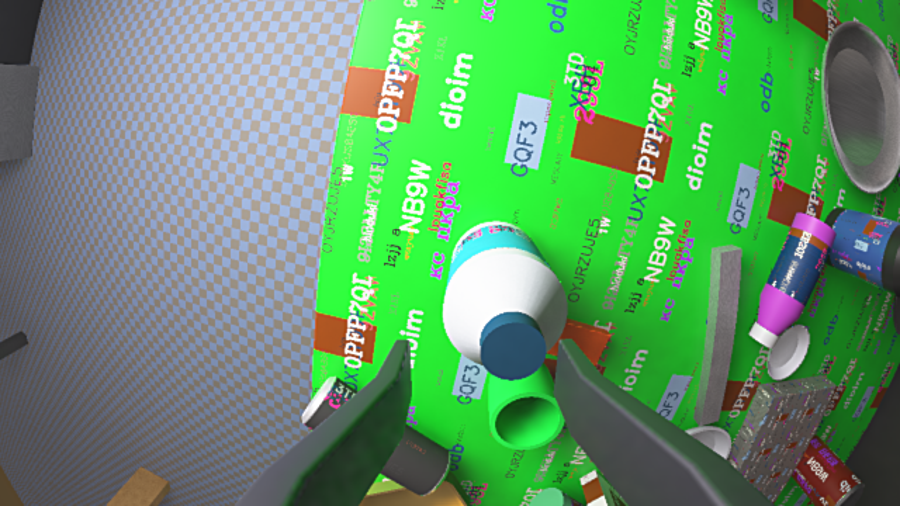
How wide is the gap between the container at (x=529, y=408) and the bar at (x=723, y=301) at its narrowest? roughly 16 centimetres
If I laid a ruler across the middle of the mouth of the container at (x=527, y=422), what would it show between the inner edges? roughly 5 centimetres
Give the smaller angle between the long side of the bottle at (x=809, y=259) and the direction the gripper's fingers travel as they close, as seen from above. roughly 67°
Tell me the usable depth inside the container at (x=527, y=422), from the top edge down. roughly 5 centimetres
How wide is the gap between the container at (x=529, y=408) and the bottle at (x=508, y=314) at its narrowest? roughly 5 centimetres
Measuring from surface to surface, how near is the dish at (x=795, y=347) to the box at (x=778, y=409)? roughly 1 centimetre
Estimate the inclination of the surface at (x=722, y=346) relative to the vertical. roughly 90°
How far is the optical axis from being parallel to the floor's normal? roughly 15°
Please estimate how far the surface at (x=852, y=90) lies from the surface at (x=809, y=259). roughly 21 centimetres
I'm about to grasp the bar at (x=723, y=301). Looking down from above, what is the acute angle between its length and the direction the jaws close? roughly 81°
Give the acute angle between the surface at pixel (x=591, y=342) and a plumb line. roughly 90°
